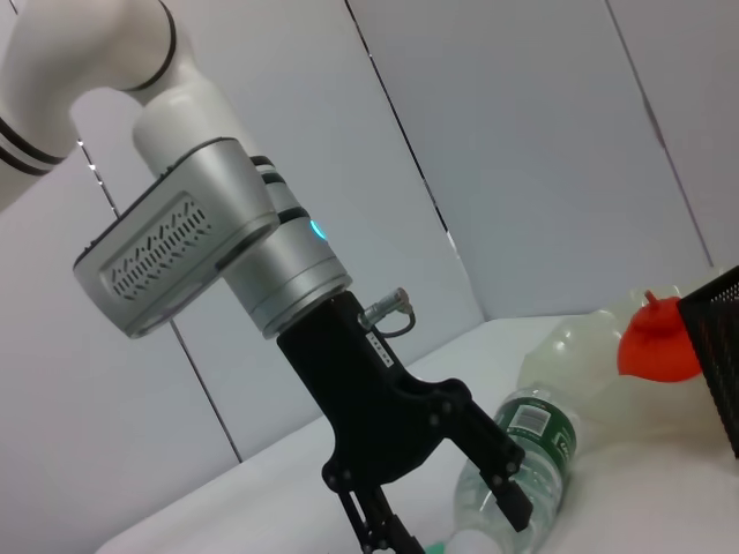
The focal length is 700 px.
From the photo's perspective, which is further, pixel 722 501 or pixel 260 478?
pixel 260 478

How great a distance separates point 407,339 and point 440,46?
393 millimetres

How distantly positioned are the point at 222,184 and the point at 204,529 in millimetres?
484

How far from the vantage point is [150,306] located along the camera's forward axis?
0.353m

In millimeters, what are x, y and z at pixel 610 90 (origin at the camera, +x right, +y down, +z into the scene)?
(222, -179, 672)

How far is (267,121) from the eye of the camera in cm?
92.7

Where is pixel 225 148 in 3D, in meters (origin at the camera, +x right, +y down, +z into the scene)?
(-0.072, -0.062, 0.335)

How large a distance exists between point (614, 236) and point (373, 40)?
1.434 feet

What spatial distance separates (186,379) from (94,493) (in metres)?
0.164

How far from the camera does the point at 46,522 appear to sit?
0.805 meters

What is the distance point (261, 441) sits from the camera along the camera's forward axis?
2.959ft

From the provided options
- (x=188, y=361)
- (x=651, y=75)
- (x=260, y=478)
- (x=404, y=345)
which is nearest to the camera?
(x=651, y=75)

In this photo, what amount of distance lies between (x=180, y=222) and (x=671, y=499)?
316 millimetres

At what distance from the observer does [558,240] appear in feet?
2.725

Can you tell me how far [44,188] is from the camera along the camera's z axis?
826 millimetres

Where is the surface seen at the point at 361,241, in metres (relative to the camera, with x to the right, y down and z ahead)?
(-0.021, -0.051, 0.968)

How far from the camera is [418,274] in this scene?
3.273 feet

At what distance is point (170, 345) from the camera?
0.868 m

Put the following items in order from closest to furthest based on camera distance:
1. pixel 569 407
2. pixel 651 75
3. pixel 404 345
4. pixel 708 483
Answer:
pixel 708 483 → pixel 569 407 → pixel 651 75 → pixel 404 345

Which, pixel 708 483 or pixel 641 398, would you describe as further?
pixel 641 398

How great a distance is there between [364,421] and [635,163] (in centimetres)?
45.4

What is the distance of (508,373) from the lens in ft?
2.492

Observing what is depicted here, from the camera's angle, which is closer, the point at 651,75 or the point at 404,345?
the point at 651,75
